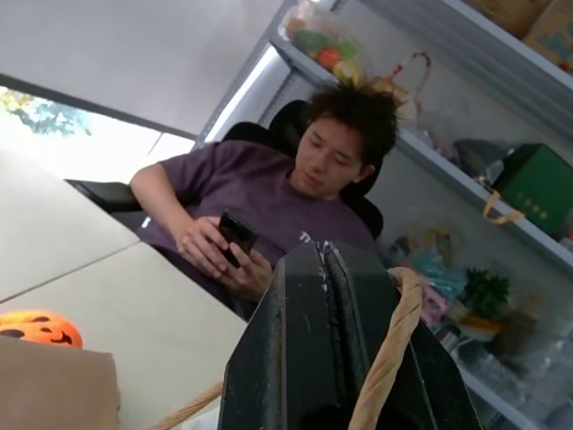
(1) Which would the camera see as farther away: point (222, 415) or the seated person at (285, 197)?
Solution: seated person at (285, 197)
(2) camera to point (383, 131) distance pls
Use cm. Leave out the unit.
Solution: 109.1
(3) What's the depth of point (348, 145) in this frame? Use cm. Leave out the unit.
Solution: 107.3
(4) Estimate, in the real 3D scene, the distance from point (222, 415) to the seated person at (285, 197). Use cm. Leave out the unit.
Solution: 109.1
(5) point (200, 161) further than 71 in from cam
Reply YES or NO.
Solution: NO
